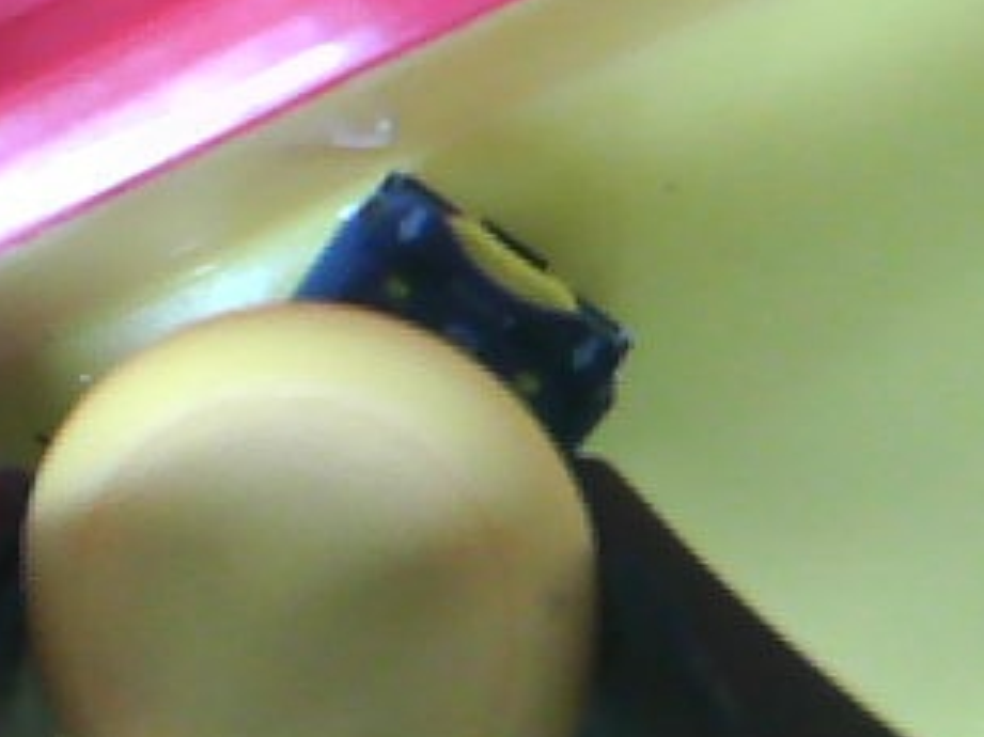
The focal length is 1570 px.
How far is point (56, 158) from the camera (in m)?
0.152
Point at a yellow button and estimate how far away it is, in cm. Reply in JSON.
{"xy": [315, 581], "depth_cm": 10.1}
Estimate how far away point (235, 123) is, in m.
0.150
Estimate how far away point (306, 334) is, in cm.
10.3
